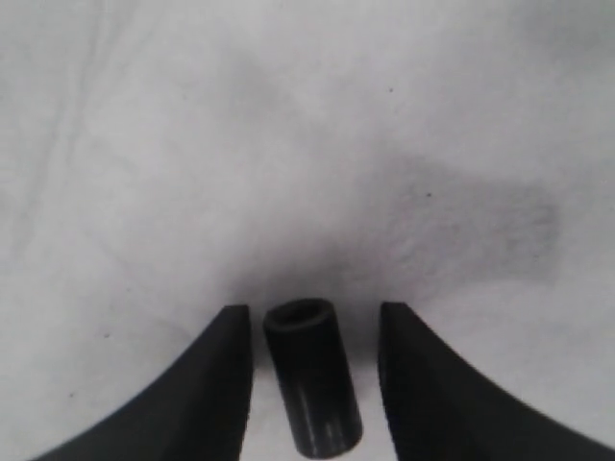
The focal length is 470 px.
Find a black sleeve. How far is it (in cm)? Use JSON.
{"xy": [312, 379], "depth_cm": 10.6}
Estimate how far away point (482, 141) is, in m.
0.117
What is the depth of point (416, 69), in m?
0.113
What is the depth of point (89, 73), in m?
0.109
